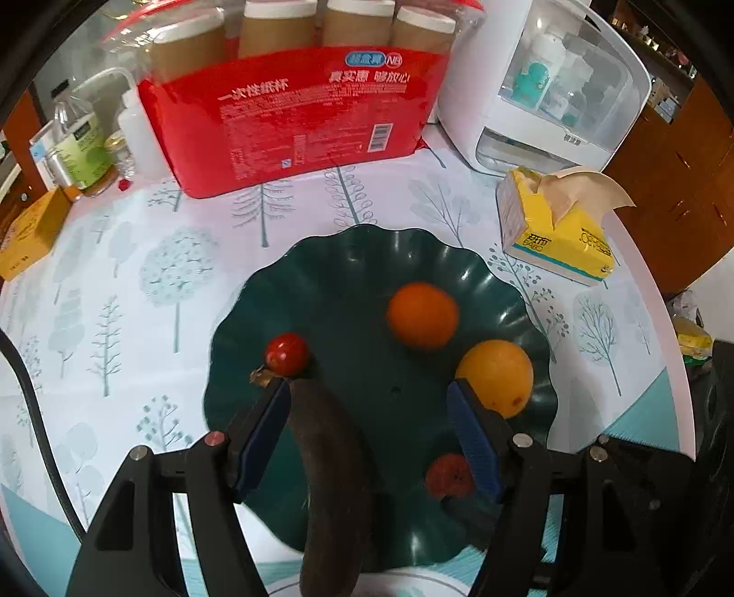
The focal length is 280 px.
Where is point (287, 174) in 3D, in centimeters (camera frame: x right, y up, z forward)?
(-8.1, 14.2, 26.1)

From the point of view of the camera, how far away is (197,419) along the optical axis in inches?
6.35

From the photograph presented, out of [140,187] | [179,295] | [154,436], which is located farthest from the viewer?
[140,187]

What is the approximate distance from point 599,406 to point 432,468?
19.9cm

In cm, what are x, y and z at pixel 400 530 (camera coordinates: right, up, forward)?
(2.2, -13.8, 13.7)

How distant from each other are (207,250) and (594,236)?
15.06 inches

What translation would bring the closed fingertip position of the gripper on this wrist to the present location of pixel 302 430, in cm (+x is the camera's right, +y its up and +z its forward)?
(-3.4, -3.0, 1.1)

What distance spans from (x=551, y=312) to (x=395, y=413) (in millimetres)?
186

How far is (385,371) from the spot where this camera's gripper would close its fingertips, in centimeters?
5.8

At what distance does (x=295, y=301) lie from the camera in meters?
0.194

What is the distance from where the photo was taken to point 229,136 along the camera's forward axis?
18.4cm

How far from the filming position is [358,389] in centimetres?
18.0

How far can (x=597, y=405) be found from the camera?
0.197 meters

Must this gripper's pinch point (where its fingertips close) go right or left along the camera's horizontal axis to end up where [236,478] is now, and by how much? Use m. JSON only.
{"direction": "left", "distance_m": 0.035}

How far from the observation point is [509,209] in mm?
254

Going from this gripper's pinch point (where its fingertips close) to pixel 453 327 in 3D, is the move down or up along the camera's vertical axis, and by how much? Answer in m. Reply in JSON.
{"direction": "up", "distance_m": 0.024}

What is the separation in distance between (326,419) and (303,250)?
118mm

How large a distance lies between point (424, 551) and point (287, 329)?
174 millimetres

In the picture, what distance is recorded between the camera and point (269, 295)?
7.31 inches

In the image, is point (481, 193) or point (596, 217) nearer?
point (596, 217)

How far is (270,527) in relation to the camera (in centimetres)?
11.8

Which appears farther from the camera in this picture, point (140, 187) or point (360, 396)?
point (140, 187)

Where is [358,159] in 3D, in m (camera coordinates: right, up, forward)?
(-0.007, 0.168, 0.281)

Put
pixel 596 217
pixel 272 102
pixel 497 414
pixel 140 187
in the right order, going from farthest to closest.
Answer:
pixel 140 187 > pixel 596 217 > pixel 272 102 > pixel 497 414

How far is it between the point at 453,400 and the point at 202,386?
165 mm

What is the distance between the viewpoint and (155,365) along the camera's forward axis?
0.561 ft

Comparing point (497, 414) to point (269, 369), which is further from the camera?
point (269, 369)
